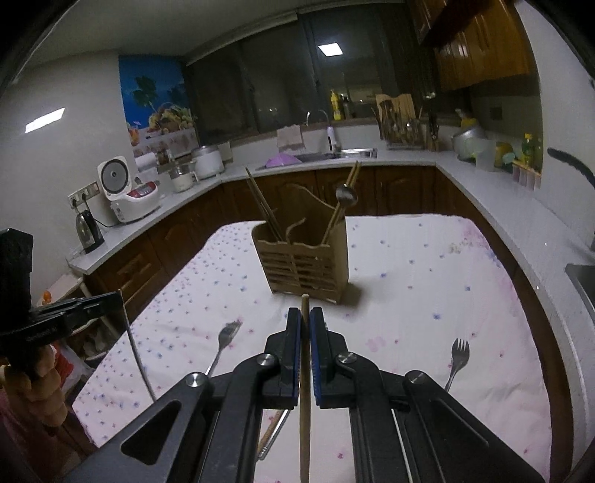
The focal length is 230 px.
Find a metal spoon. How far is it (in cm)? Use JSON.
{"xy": [228, 333], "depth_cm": 37.0}
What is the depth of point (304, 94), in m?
1.66
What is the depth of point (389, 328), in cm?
32.3
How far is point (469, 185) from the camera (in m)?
0.65
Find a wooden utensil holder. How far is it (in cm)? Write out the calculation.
Position in the image: (298, 265)
Edges: (293, 294), (310, 192)
Span in the image = √((310 − 293)² + (294 − 192)²) = 103 px
Physical span ≈ 18.5 cm
Depth = focal length × physical span ÷ span in the image = 230 × 18.5 ÷ 103 = 41.3 cm
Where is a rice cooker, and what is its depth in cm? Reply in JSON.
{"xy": [207, 156], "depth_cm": 166.2}
